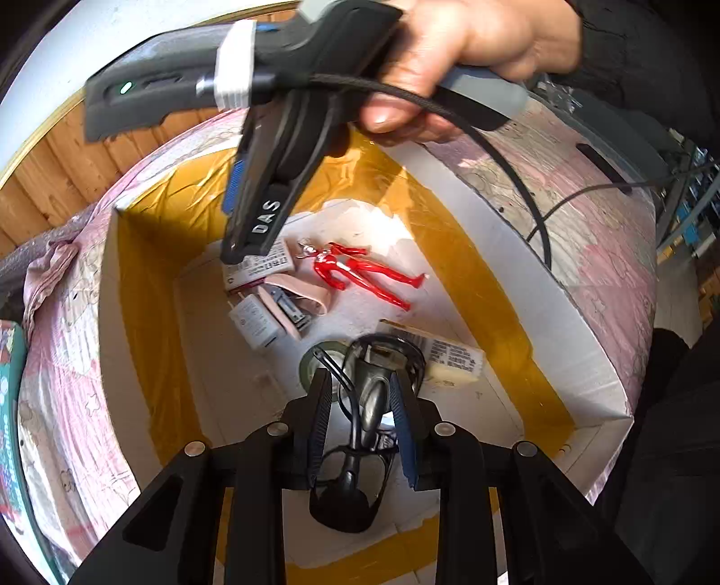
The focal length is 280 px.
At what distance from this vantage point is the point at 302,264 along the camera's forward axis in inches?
10.15

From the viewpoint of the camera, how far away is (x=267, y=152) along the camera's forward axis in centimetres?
8.1

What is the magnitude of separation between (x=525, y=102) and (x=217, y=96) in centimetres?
15.9

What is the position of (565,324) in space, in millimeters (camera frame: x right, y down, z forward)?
(109, 10, 117)

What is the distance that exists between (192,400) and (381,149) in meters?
0.248

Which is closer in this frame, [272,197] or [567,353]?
[272,197]

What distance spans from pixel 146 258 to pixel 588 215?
0.581 m

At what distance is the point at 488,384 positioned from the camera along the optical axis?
0.690ft

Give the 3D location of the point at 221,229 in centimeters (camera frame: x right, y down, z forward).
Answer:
(-13.4, -7.3, 23.7)

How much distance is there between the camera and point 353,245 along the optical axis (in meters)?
0.270

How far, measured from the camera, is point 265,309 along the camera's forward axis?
0.218 meters

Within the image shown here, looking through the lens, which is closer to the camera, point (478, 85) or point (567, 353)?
point (478, 85)

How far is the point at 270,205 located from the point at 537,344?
0.536 feet

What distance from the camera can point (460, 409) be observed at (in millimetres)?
201

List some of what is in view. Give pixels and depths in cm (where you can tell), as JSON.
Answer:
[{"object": "black sleeve", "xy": [639, 54]}, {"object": "braided black cable", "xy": [499, 157]}, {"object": "box", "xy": [518, 252], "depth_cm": 13.0}]

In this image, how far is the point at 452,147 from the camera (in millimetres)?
361

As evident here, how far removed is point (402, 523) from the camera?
0.528 ft

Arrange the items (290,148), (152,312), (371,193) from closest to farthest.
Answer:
(290,148)
(152,312)
(371,193)
